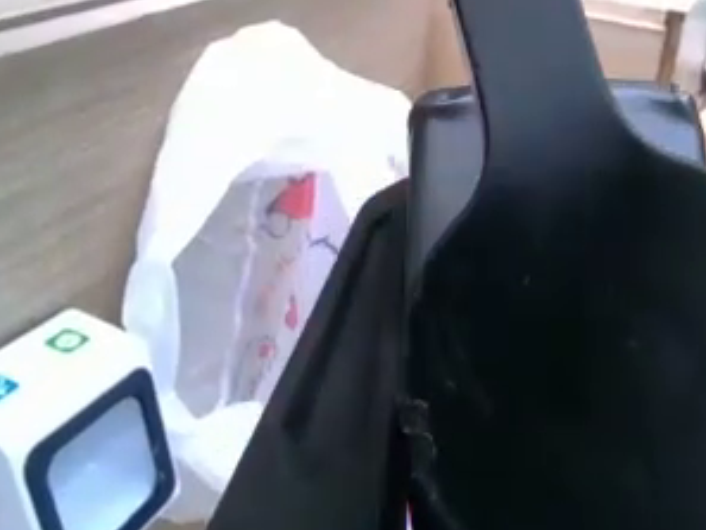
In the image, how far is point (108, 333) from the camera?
433 mm

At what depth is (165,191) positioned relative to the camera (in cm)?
42.9

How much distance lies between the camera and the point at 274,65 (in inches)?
17.99

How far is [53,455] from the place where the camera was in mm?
384

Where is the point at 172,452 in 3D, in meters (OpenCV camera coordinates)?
(-0.109, 0.117, 0.509)

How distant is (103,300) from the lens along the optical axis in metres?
0.473

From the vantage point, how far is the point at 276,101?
0.437 meters

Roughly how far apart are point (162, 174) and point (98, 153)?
1.57 inches

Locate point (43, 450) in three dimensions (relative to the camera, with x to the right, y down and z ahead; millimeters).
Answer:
(-137, 84, 377)

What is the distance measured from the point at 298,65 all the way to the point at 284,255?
205mm

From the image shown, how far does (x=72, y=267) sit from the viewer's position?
44.8cm

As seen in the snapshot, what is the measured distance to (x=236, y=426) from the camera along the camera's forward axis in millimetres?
555

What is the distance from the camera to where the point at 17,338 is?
0.420 m

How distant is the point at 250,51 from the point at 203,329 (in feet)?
0.684

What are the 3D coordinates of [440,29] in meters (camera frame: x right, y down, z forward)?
(0.100, -0.260, 0.847)
